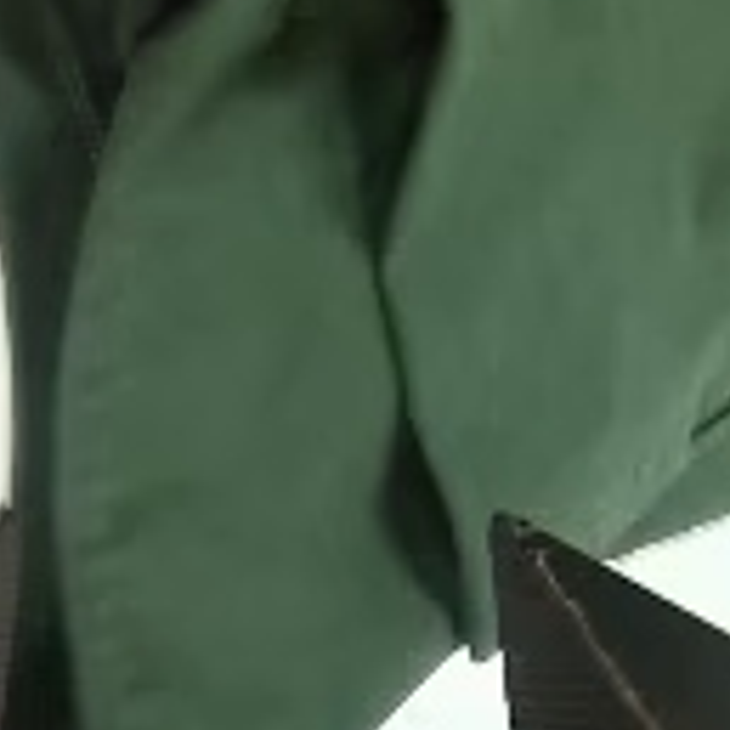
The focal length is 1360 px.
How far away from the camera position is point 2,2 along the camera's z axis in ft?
0.66

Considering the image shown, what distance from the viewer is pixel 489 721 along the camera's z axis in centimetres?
30.9

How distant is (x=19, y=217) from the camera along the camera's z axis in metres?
0.21

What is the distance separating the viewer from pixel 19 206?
21.1 cm

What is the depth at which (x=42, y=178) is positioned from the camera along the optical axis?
212 millimetres
